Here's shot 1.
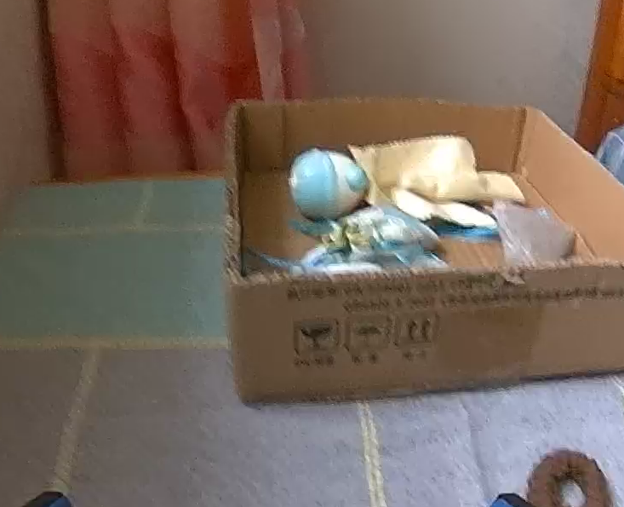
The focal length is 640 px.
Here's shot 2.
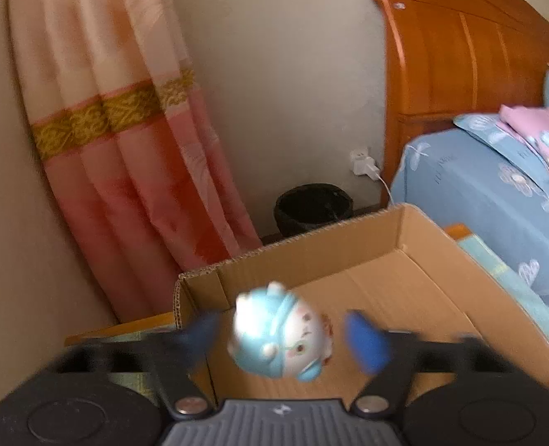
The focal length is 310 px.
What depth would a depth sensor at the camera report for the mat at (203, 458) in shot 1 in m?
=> Around 0.28 m
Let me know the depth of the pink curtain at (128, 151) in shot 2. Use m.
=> Around 0.45 m
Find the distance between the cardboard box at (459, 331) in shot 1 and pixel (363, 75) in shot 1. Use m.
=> Around 0.96 m
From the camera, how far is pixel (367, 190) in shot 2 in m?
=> Around 1.20 m
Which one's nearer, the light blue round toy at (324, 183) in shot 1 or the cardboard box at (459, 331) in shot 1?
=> The cardboard box
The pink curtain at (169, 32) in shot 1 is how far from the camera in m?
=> Around 0.71 m
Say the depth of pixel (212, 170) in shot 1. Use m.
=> Around 0.79 m
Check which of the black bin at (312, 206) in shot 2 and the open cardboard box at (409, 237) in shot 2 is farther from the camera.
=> The black bin
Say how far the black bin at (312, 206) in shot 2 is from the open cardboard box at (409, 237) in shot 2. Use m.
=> Around 0.77 m
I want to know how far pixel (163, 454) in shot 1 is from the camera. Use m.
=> Around 0.28 m
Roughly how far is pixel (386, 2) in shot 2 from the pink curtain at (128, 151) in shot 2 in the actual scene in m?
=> Around 0.85 m
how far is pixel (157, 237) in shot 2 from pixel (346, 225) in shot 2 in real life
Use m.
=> Around 0.38 m
